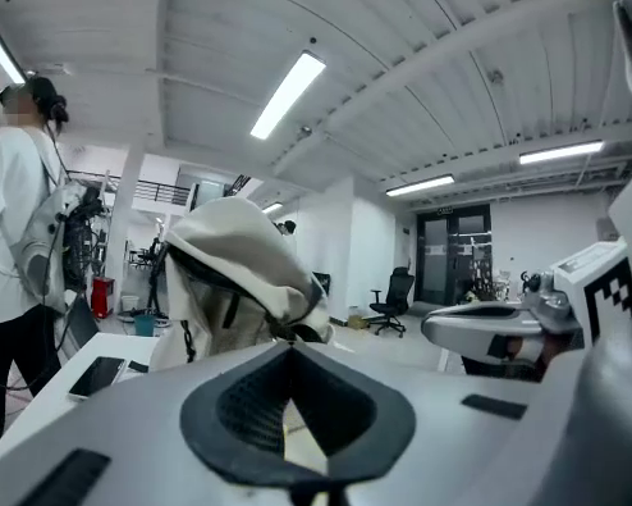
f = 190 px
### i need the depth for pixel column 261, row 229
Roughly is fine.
0.24 meters

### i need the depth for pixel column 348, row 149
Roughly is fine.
2.75 meters

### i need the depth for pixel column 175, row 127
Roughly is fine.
2.07 meters

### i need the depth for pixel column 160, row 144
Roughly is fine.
2.16 meters

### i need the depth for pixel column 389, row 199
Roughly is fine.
4.09 meters

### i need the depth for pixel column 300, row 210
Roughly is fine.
4.59 meters

